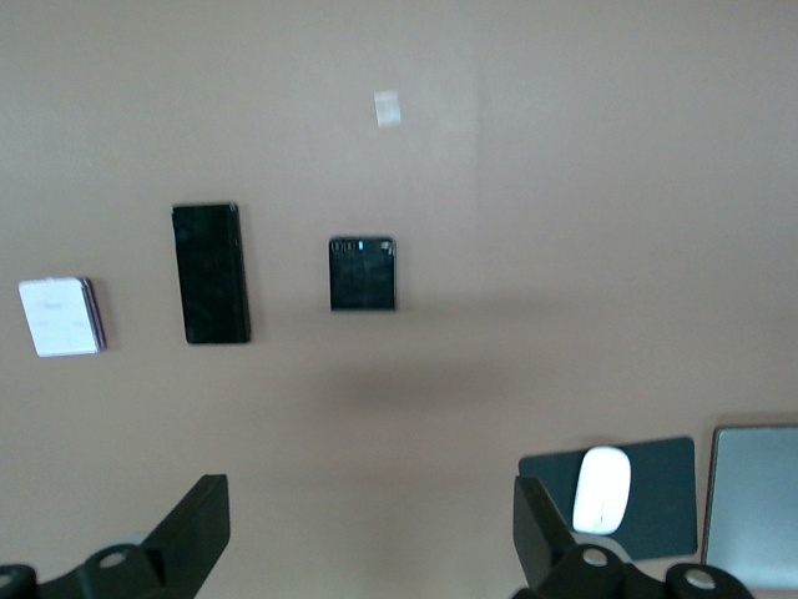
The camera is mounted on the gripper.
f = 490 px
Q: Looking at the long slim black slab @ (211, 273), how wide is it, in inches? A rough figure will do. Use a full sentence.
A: The breadth of the long slim black slab @ (211, 273) is about 3 in.
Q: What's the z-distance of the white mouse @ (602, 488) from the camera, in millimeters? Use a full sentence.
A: The estimated depth of the white mouse @ (602, 488) from the camera is 563 mm.
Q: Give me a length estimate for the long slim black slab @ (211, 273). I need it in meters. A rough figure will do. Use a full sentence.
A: Taking its longest dimension, the long slim black slab @ (211, 273) measures about 0.16 m.
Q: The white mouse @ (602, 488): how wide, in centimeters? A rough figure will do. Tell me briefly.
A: For the white mouse @ (602, 488), the width is 6 cm.
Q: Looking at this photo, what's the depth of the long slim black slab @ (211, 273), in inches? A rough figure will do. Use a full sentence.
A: From the lens, the long slim black slab @ (211, 273) is about 21 in away.
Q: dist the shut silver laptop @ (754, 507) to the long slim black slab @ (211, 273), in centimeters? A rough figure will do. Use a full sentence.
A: The segment joining the shut silver laptop @ (754, 507) and the long slim black slab @ (211, 273) has a length of 69 cm.
